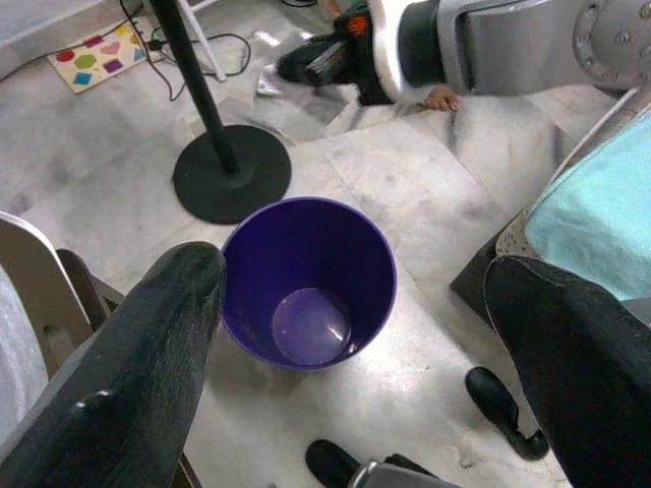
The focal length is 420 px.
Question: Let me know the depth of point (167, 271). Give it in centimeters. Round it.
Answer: Around 8 cm.

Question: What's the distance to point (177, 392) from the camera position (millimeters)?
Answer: Roughly 71 mm.

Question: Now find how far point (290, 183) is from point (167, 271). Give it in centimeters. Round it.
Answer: Estimated: 93 cm.

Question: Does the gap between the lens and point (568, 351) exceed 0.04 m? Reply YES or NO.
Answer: YES

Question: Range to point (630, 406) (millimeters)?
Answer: The depth is 59 mm.

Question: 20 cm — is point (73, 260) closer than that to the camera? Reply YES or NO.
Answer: NO

